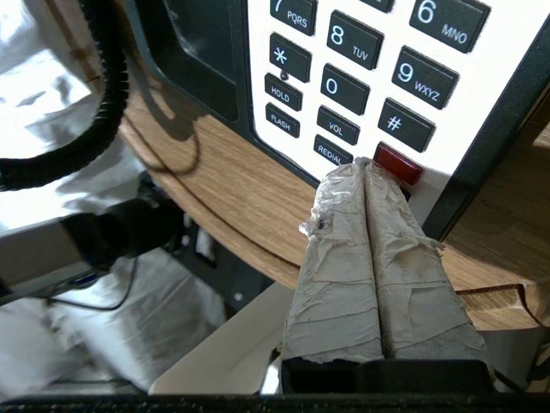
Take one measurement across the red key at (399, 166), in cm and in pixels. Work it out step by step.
Real span: about 1.5 cm
Edges: (376, 150), (418, 179)
Span in the image = sqrt((418 - 376)^2 + (179 - 150)^2) = 51 px
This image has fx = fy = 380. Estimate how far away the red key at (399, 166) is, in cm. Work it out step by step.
Depth = focal length * real span / span in the image = 380 * 1.5 / 51 = 11.2 cm
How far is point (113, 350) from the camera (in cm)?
104.4
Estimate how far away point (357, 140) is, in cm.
11.4
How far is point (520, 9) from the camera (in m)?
0.069
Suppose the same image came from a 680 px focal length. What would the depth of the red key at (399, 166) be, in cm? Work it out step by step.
Depth = focal length * real span / span in the image = 680 * 1.5 / 51 = 20.0 cm
